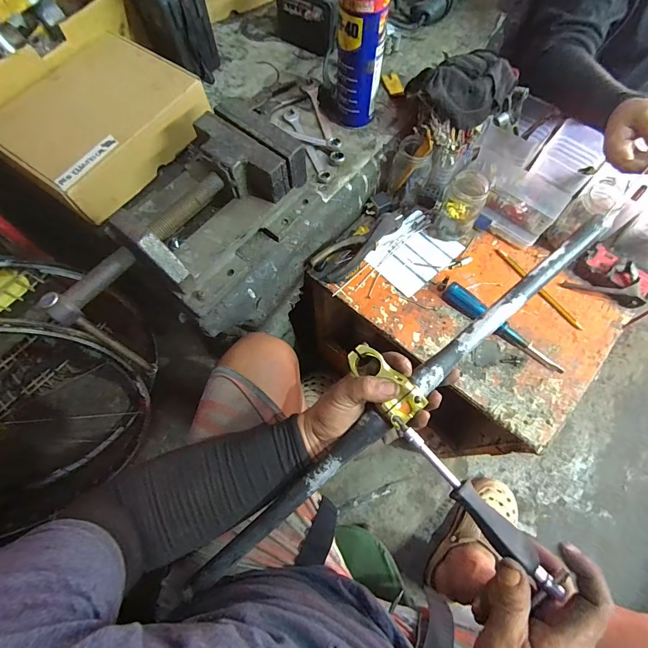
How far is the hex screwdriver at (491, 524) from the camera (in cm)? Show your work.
Opposite edges: (395, 417), (539, 603)
Physical span across the view ≈ 22.0 cm
Span in the image = √((539 − 395)² + (603 − 417)²) = 235 px
Focal length ≈ 370 px
Depth = focal length × physical span / span in the image = 370 × 22.0 / 235 = 34.6 cm
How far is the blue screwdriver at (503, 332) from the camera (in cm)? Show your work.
Opposite edges: (443, 288), (563, 369)
Physical span across the view ≈ 21.8 cm
Span in the image = √((563 − 443)² + (369 − 288)²) = 145 px
Depth = focal length × physical span / span in the image = 370 × 21.8 / 145 = 55.6 cm
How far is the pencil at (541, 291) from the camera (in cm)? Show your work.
Opposite edges: (495, 248), (581, 330)
Physical span across the view ≈ 19.1 cm
Span in the image = √((581 − 495)² + (330 − 248)²) = 119 px
Depth = focal length × physical span / span in the image = 370 × 19.1 / 119 = 59.4 cm
